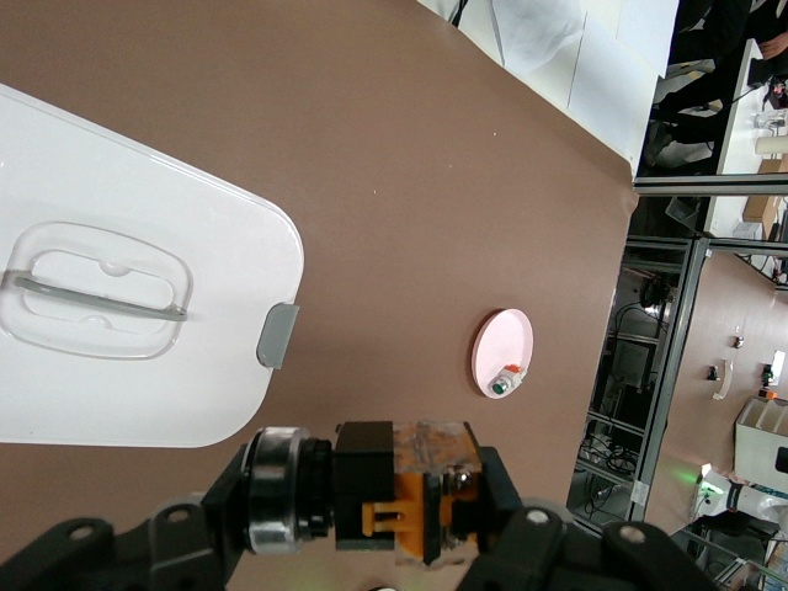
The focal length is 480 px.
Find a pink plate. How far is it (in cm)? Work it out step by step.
Position in the image: (499, 339)
Opposite edges: (481, 392), (522, 312)
Size in pixels = √((522 − 481)² + (392 − 312)²) = 90 px
Actual size ≈ 18.2 cm
Depth = focal length × actual size / size in pixels = 480 × 18.2 / 90 = 97.1 cm
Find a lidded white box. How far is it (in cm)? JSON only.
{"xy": [124, 161], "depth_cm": 36.0}
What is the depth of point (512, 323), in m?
0.953
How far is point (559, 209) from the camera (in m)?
1.019
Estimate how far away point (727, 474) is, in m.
2.191
